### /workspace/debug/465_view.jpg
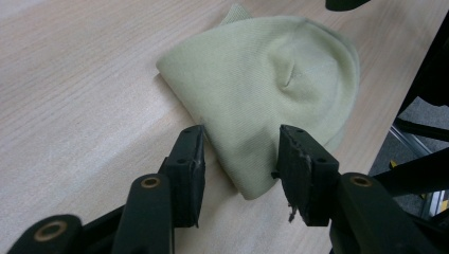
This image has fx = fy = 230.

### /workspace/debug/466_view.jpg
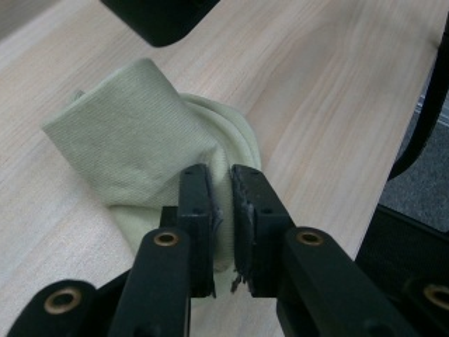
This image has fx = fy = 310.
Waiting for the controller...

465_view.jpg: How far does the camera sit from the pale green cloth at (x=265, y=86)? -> 109 mm or so.
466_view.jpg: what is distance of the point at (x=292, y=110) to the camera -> Its depth is about 165 mm.
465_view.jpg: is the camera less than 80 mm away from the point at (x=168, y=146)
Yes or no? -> no
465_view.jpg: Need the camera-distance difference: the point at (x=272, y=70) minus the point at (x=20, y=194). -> It's 27 mm deeper.
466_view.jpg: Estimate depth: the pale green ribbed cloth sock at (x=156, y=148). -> It's roughly 94 mm from the lens.
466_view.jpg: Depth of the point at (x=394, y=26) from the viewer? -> Close to 208 mm.
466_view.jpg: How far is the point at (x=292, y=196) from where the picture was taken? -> The depth is 143 mm.
